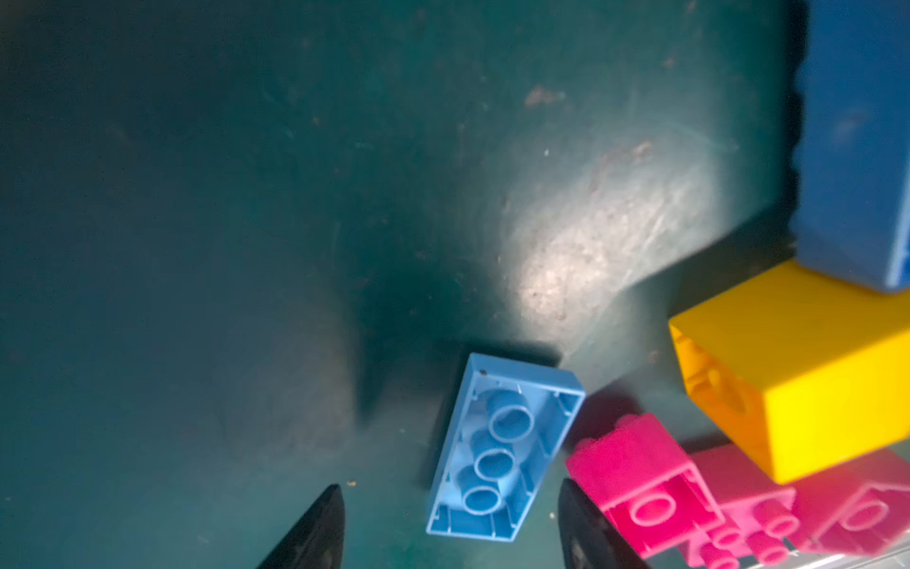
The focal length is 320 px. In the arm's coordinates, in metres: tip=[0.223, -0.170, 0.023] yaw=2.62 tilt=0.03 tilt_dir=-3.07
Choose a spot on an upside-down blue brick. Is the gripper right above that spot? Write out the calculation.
Upside-down blue brick: at (503, 453)
Spot straight below the gripper: (445, 467)
Offset right in the image ≈ 0.019 m
Offset up in the image ≈ 0.005 m
Image right, in the arm's axes = (cos(yaw), sin(yaw)) = (cos(2.62), sin(2.62)) = (-0.867, 0.498)
Image up, in the arm's axes = (-sin(yaw), cos(yaw)) = (-0.498, -0.867)
Move = offset right * image right + offset up * image up = 0.019 * (-0.867, 0.498) + 0.005 * (-0.498, -0.867) = (-0.019, 0.005) m
Target = tip + move = (0.223, -0.170) + (-0.019, 0.005) = (0.204, -0.165) m
Length of the move = sqrt((-0.019)^2 + 0.005^2) = 0.01965 m
Lined up (within 0.02 m)? 0.01965 < 0.02, so yes
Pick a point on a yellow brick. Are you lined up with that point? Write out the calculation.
Yellow brick: at (807, 389)
Spot straight below the gripper: (445, 467)
Offset right in the image ≈ 0.078 m
Offset up in the image ≈ 0.043 m
Image right, in the arm's axes = (cos(yaw), sin(yaw)) = (cos(2.62), sin(2.62)) = (-0.867, 0.498)
Image up, in the arm's axes = (-sin(yaw), cos(yaw)) = (-0.498, -0.867)
Move = offset right * image right + offset up * image up = 0.078 * (-0.867, 0.498) + 0.043 * (-0.498, -0.867) = (-0.089, 0.002) m
Target = tip + move = (0.223, -0.170) + (-0.089, 0.002) = (0.134, -0.168) m
Length of the move = sqrt((-0.089)^2 + 0.002^2) = 0.089 m
Lined up (within 0.02 m)? 0.089 >= 0.02, so no
